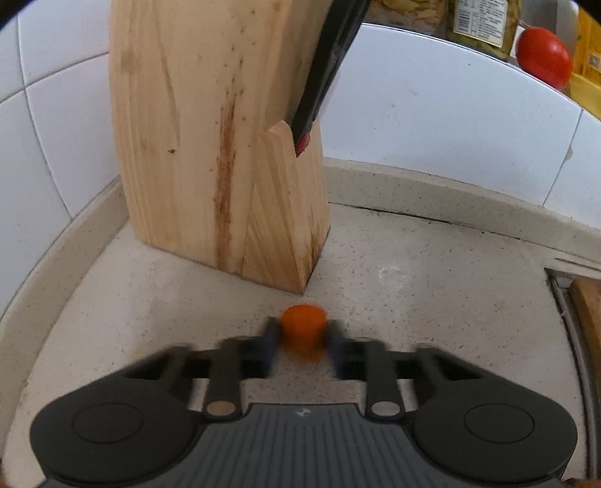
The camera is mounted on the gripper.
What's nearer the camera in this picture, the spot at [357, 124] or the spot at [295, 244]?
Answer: The spot at [295, 244]
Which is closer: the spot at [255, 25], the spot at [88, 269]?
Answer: The spot at [255, 25]
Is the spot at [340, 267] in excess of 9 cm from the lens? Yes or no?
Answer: Yes
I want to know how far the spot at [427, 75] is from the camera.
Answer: 17.4 cm
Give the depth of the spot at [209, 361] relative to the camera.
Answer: 8.8 cm
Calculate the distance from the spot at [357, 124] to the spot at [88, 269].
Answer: 26.9 cm
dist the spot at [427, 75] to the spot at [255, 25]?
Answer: 16.4 cm
